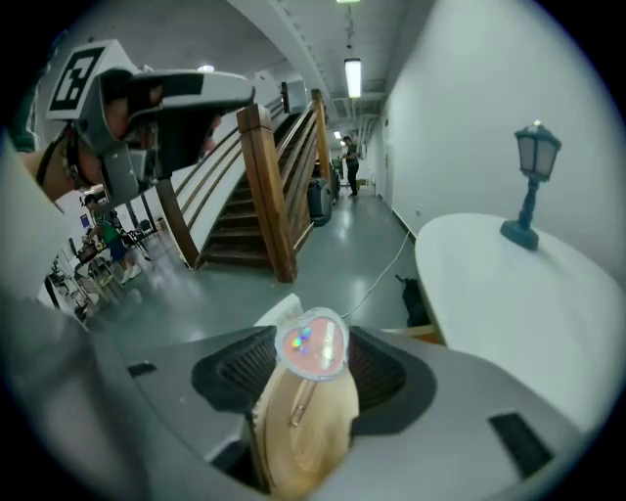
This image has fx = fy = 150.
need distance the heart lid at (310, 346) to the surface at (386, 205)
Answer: about 3.53 meters
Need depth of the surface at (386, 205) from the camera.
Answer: about 3.03 meters
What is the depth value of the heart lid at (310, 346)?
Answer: about 0.09 meters
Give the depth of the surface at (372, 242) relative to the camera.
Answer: about 1.73 meters
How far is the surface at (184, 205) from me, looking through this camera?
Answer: about 1.45 meters
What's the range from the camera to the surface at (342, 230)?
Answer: about 2.10 meters
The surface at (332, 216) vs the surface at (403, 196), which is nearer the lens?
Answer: the surface at (403, 196)
